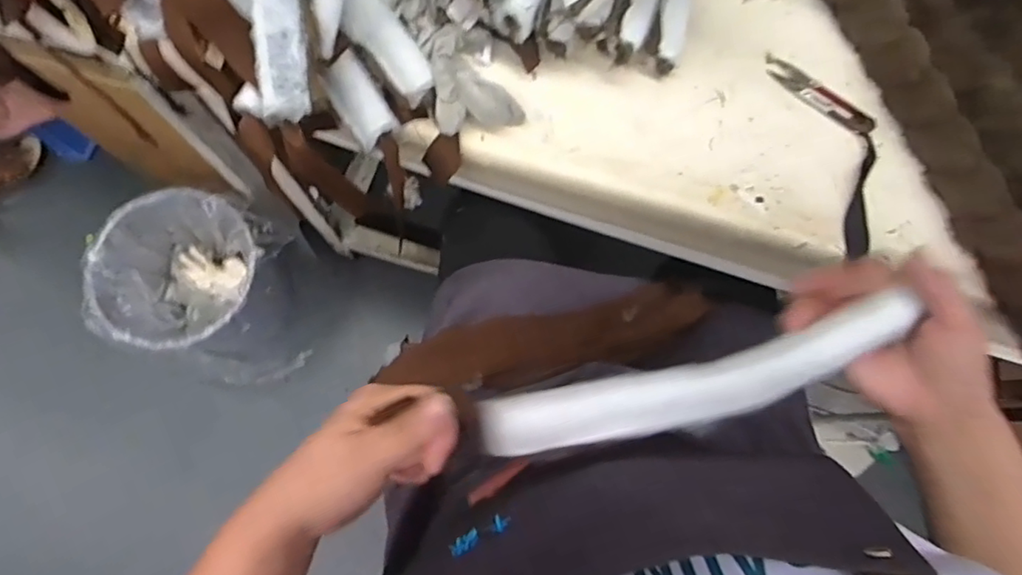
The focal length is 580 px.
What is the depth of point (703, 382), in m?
0.365
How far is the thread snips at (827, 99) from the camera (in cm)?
50.0
